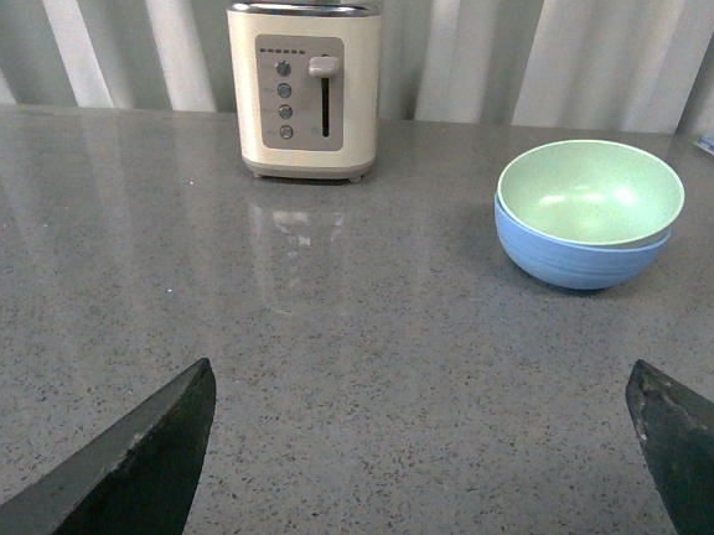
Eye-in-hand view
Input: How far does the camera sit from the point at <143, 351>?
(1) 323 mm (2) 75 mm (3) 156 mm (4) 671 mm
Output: (1)
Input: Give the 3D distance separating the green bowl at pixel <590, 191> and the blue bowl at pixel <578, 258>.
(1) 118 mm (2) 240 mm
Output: (1)
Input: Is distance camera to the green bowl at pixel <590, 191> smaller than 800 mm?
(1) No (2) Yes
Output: (2)
